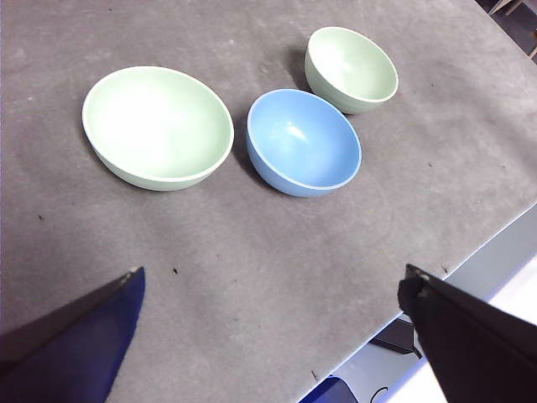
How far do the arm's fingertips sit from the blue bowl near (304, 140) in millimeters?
367 mm

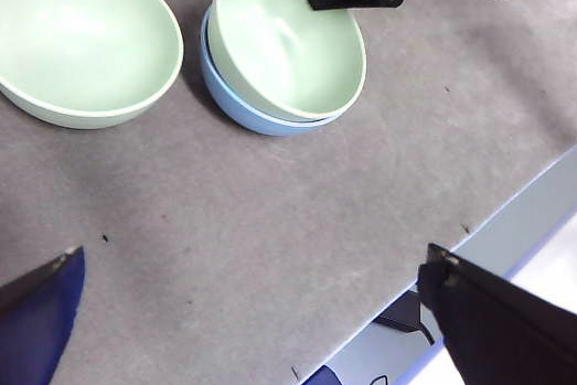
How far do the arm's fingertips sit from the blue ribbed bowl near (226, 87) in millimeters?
259 mm

